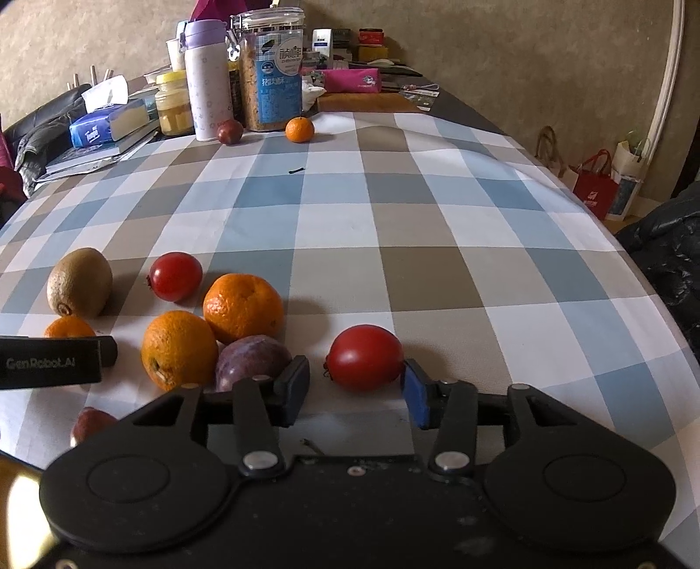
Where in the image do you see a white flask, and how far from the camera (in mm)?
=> (208, 83), 355 millimetres
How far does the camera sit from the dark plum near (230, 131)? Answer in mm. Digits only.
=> 378
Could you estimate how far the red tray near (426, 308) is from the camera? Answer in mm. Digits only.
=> Not found.
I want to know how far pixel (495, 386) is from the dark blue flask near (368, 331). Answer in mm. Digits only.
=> No dark blue flask visible.
